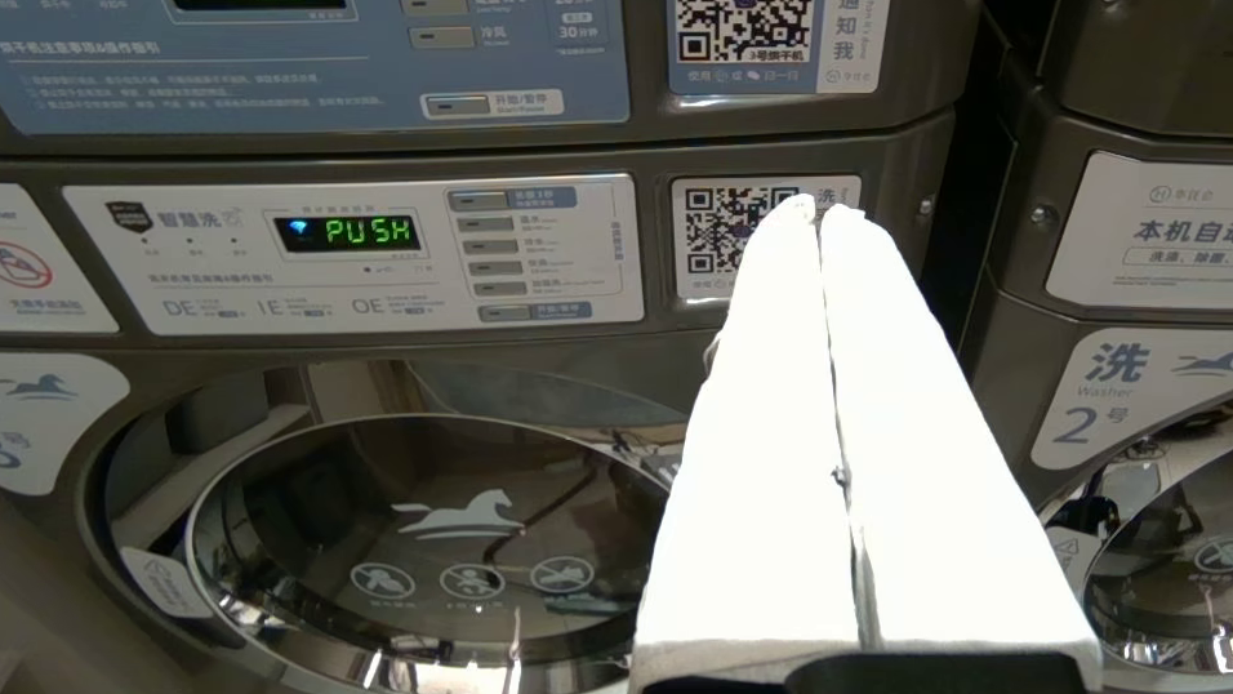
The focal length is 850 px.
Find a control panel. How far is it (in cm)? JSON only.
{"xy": [352, 245], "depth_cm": 44.2}
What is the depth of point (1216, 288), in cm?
50.2
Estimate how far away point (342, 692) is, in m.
0.765
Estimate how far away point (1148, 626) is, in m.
0.800
